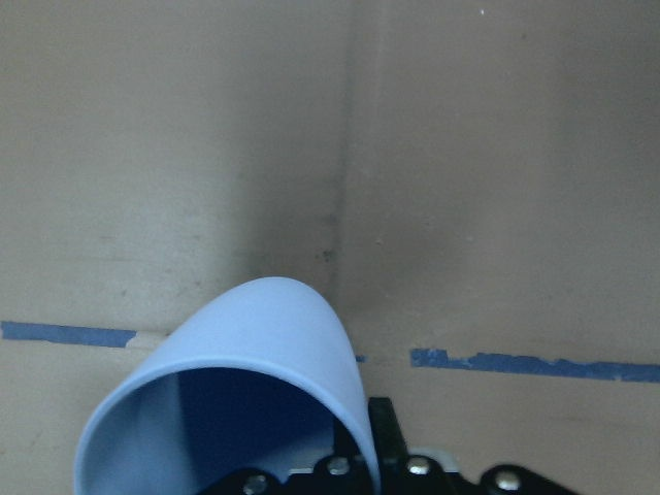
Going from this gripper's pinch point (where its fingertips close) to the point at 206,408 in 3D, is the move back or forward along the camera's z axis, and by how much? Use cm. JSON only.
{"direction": "forward", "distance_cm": 3.2}

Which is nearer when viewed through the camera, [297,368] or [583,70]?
[297,368]

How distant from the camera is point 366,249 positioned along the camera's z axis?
0.25 metres

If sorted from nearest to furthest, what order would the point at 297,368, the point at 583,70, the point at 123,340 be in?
the point at 297,368 < the point at 583,70 < the point at 123,340

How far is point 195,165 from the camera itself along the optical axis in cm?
24.4

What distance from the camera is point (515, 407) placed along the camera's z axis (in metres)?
0.26

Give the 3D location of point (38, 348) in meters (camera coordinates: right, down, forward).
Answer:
(-0.162, 0.055, 0.260)

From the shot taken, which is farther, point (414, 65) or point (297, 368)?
point (414, 65)

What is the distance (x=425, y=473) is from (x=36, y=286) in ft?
0.77

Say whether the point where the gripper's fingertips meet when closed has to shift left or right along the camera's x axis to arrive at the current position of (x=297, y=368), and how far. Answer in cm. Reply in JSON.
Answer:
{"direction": "left", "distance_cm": 2.2}

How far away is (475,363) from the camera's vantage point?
256mm

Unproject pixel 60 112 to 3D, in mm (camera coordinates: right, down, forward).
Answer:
(-139, -68, 241)

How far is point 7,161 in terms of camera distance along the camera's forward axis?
0.806ft

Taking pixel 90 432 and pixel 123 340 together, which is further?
pixel 123 340

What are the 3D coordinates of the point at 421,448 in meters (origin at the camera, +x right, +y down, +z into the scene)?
(0.048, 0.111, 0.264)

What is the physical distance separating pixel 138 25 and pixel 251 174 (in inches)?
3.57

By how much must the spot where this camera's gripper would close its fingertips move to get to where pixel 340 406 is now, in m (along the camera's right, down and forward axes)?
(-0.010, -0.016, -0.034)

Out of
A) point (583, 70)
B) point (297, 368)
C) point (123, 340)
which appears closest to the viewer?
point (297, 368)

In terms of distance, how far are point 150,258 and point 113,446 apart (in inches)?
4.90

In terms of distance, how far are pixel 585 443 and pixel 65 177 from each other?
312mm

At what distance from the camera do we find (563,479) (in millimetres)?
265

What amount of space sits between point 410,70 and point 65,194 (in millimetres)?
187

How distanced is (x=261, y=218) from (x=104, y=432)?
0.434ft

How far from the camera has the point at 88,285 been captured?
0.835ft

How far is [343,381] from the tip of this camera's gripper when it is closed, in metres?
0.02

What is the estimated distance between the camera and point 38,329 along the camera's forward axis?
25.9 centimetres

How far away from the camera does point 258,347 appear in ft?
0.44
